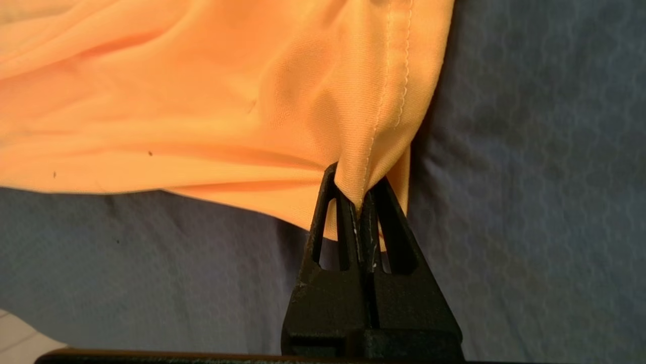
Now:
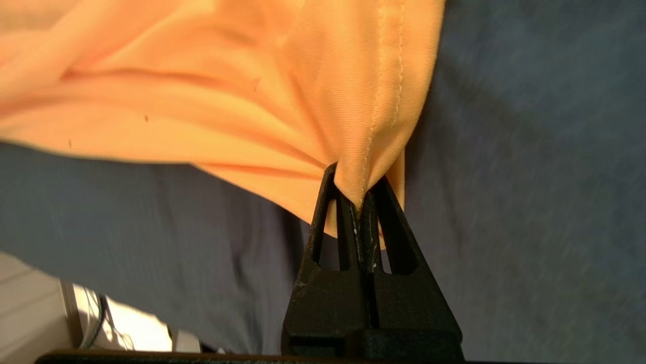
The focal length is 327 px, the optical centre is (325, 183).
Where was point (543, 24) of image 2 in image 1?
[571, 197]
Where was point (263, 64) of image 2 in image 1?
[288, 211]
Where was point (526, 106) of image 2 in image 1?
[555, 272]
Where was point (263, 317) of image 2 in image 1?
out of view
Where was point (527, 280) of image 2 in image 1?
out of view
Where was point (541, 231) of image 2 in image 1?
out of view
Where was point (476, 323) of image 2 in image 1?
out of view
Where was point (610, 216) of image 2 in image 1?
out of view
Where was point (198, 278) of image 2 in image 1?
out of view
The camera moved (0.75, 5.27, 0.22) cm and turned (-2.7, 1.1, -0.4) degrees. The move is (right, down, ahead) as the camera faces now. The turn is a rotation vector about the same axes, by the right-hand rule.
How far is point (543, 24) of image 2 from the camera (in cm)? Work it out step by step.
Match in image 1: (571, 197)
Lens distortion: small
With the camera's turn undone = (571, 197) rotated by (2.7, -1.1, 0.4) degrees = (561, 183)
Shift in y = 183 − 24 = 159 px
Pixels from centre = 183 − 183 = 0 px
Depth = (focal length × move down − pixels from centre × move ahead) ÷ shift = (327 × 5.27 − 0 × 0.22) ÷ 159 = (1723.29 − 0) ÷ 159 = 1723.29 ÷ 159 = 10.8 cm
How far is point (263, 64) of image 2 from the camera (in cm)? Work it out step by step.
Match in image 1: (288, 211)
Lens distortion: small
With the camera's turn undone = (288, 211) rotated by (2.7, -1.1, 0.4) degrees = (282, 195)
Shift in y = 195 − 64 = 131 px
Pixels from centre = 195 − 183 = 12 px
Depth = (focal length × move down − pixels from centre × move ahead) ÷ shift = (327 × 5.27 − 12 × 0.22) ÷ 131 = (1723.29 − 2.64) ÷ 131 = 1720.65 ÷ 131 = 13.1 cm
